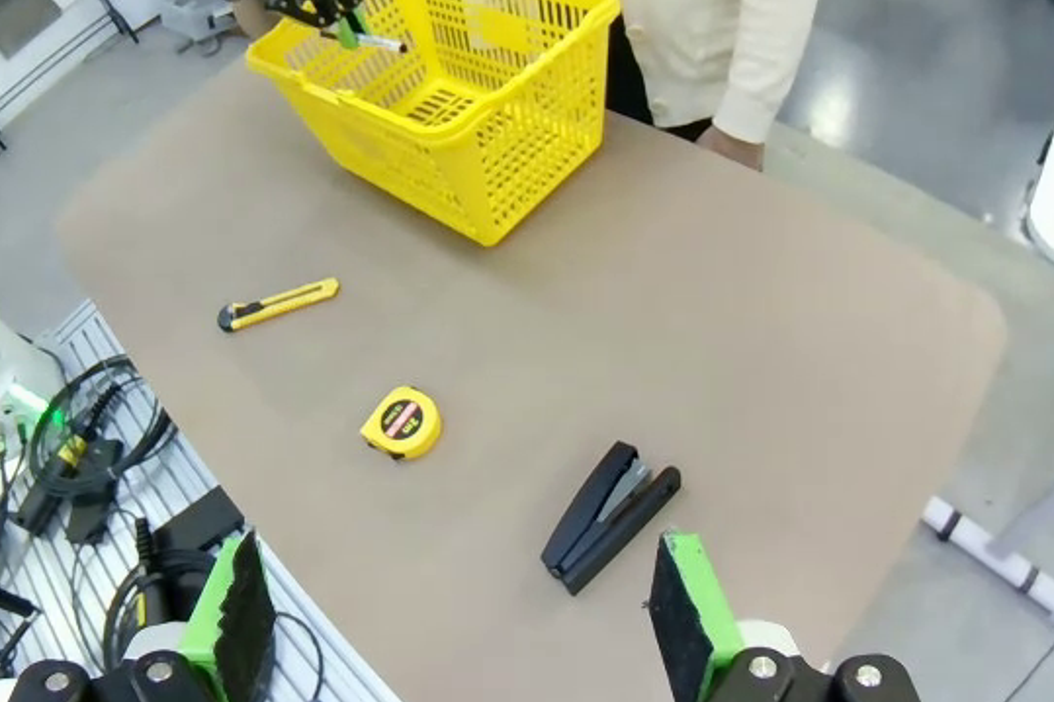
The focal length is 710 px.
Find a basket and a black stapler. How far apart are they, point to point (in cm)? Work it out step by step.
Basket: at (472, 122), depth: about 55.3 cm
Black stapler: at (622, 493), depth: about 51.3 cm
Gap in the image plane: about 31.0 cm
Depth gap = 55.3 - 51.3 = 4.0 cm
Straight-line distance = sqrt(gap in the image plane^2 + depth gap^2) = sqrt(31.0^2 + 4.0^2) = 31.3 cm
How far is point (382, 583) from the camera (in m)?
0.548
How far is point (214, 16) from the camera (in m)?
3.186
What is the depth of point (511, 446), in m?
0.589
